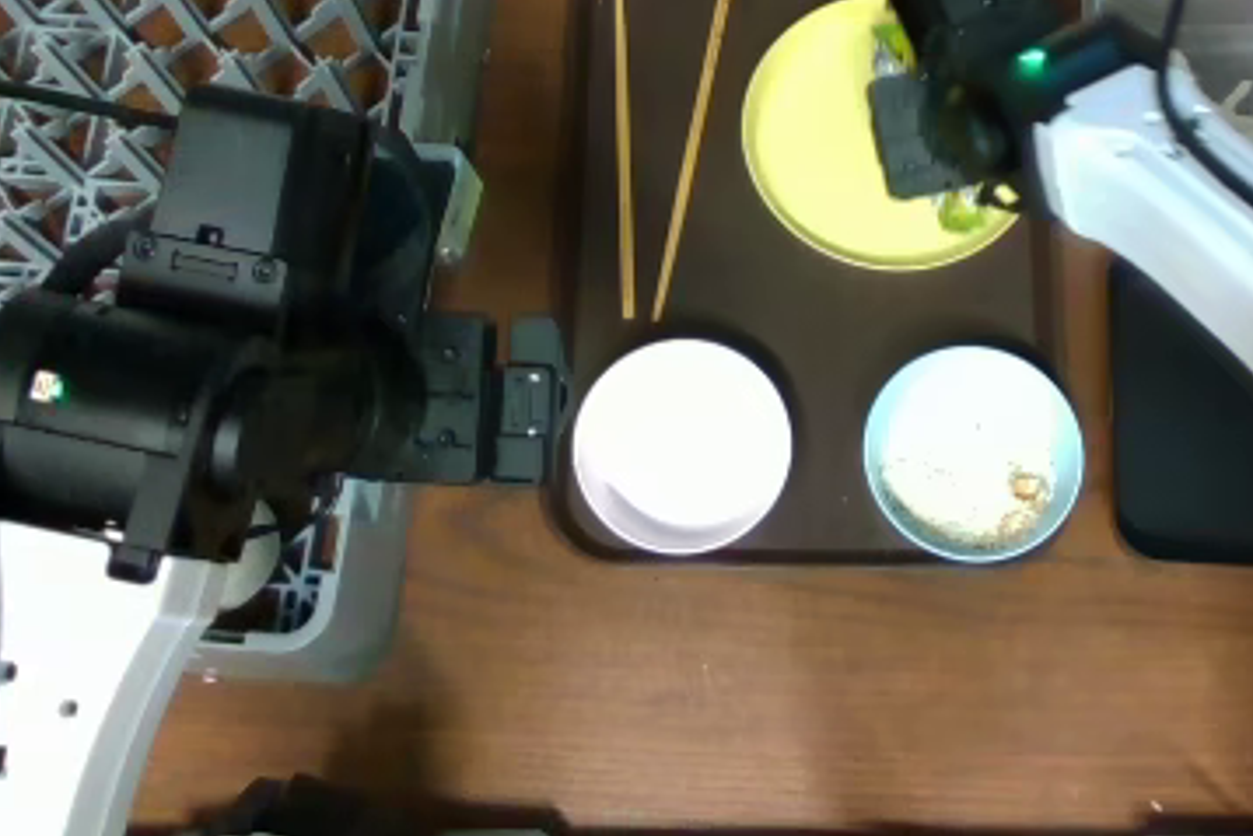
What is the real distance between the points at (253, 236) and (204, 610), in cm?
10.9
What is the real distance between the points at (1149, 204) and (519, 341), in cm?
23.9
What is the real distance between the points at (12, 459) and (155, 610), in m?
0.054
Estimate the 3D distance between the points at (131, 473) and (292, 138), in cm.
11.5
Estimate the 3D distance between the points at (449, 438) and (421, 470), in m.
0.016
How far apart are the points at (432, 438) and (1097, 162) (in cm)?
26.8
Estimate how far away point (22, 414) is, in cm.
41.5
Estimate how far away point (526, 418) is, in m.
0.598
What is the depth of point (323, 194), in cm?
49.7
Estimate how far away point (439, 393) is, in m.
0.586
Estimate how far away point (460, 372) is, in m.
0.584
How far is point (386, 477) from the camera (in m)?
0.589
